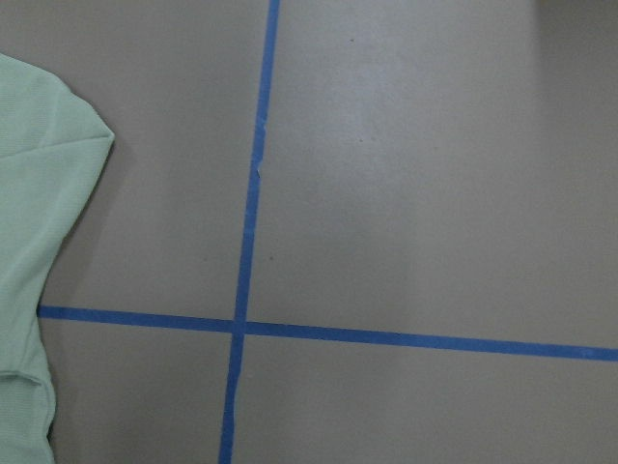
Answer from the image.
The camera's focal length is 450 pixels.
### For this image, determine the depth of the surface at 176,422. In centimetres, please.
I'd say 34.1 centimetres.

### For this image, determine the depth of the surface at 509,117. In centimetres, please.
I'd say 39.9 centimetres.

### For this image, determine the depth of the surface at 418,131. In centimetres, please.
I'd say 39.7 centimetres.

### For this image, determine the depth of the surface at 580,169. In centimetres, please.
I'd say 38.7 centimetres.

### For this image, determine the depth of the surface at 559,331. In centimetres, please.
I'd say 35.6 centimetres.

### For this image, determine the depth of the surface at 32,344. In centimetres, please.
I'd say 35.4 centimetres.

